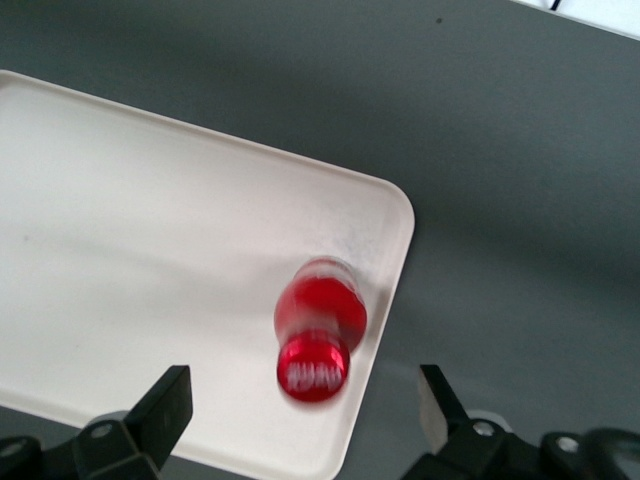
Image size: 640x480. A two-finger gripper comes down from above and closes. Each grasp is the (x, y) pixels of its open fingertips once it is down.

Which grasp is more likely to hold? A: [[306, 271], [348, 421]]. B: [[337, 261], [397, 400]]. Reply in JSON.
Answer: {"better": "A", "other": "slips"}

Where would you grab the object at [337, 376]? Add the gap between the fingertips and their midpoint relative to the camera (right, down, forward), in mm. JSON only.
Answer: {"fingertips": [[261, 334], [369, 334]], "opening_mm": 54, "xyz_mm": [-5, 47, 191]}

